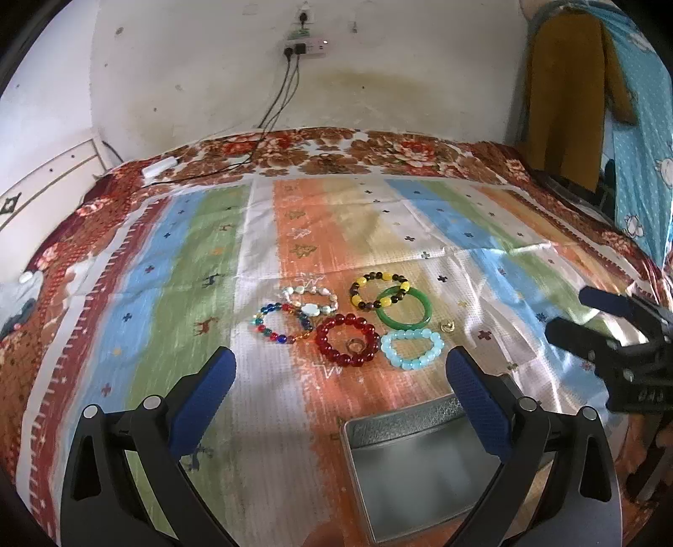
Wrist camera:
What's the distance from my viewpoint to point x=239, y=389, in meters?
Around 0.218 m.
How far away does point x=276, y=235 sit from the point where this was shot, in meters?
Estimated at 0.448 m.
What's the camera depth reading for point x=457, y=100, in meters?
Roughly 0.929 m.
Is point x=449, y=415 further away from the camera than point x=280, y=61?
No
